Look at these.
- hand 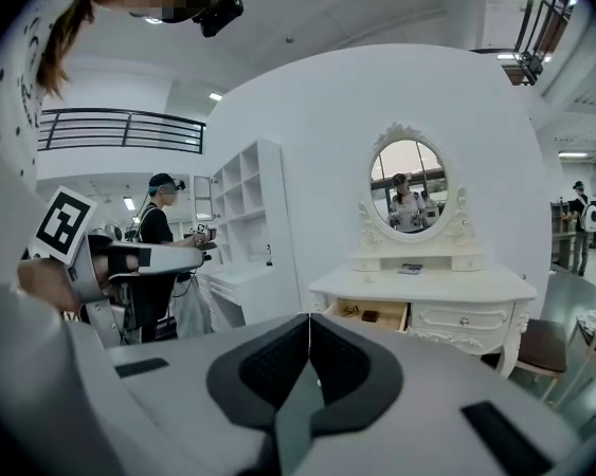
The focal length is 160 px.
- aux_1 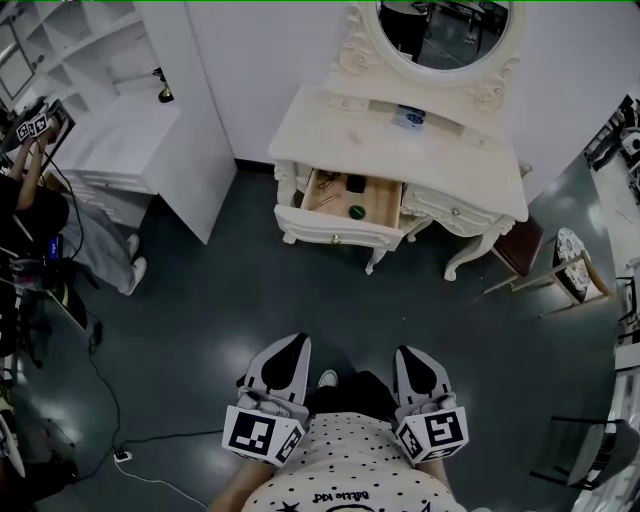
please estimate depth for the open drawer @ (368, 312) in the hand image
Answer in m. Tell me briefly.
I'd say 0.65 m.
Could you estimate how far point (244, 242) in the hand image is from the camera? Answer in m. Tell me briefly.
Looks like 1.84 m.
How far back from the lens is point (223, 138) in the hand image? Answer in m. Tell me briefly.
Estimated at 2.17 m.
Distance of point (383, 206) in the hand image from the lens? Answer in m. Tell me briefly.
Estimated at 0.90 m.
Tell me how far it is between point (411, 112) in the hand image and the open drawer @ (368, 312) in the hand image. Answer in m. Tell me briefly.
approx 1.16 m
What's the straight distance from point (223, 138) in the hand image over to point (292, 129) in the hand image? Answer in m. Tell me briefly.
Around 1.54 m.
